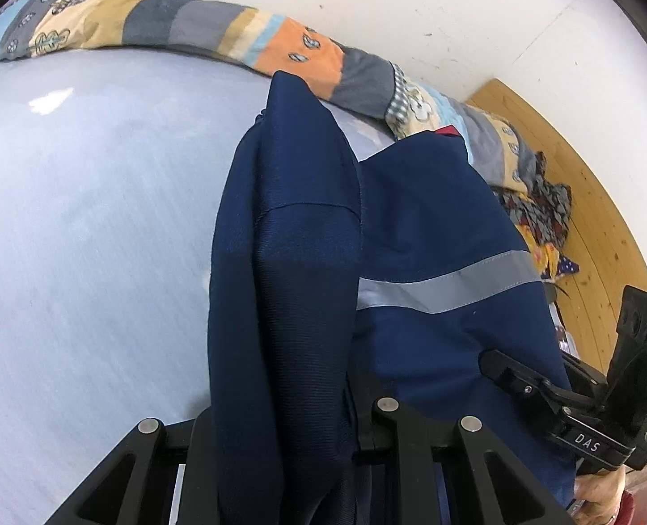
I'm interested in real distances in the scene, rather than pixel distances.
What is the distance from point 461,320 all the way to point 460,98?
1398 mm

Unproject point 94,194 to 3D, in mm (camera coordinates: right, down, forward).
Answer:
(-200, -65, 175)

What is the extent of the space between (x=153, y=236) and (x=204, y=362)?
4.24 inches

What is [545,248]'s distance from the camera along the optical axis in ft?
1.913

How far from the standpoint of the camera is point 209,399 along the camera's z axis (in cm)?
14.9

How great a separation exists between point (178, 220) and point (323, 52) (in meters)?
0.514

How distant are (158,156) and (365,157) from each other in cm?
34.3

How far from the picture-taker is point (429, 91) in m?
0.741

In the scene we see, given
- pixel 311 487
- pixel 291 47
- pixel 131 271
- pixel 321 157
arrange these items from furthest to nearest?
pixel 291 47 → pixel 131 271 → pixel 321 157 → pixel 311 487

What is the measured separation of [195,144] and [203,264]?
0.531 feet

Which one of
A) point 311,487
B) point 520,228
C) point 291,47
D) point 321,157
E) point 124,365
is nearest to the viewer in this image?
point 311,487

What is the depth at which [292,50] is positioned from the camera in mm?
435

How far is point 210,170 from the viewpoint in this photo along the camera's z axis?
25.9 centimetres

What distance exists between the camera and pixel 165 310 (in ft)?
0.544

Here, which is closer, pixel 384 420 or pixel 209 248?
pixel 384 420

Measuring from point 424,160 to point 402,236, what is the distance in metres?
0.075

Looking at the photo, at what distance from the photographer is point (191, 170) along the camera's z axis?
0.808 feet

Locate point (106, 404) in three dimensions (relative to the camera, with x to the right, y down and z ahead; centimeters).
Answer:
(-13.2, 8.4, 11.1)

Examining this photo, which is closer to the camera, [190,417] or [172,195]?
[190,417]

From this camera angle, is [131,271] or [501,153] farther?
[501,153]

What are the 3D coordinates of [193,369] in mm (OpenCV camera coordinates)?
(-84, 69, 155)

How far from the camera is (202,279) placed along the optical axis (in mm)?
194

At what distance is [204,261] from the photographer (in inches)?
7.97
